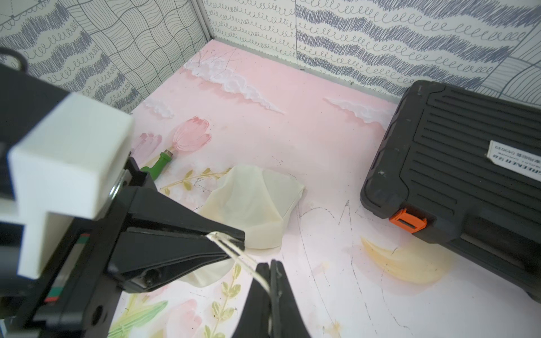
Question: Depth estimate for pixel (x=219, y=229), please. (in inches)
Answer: 5.5 in

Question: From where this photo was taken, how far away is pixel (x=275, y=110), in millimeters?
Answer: 506 mm

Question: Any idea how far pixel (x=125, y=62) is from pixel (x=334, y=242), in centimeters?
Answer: 73.8 cm

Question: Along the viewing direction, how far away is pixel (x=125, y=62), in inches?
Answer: 22.7 in

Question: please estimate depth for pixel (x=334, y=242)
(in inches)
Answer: 13.5 in

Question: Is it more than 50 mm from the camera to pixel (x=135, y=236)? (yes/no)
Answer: yes

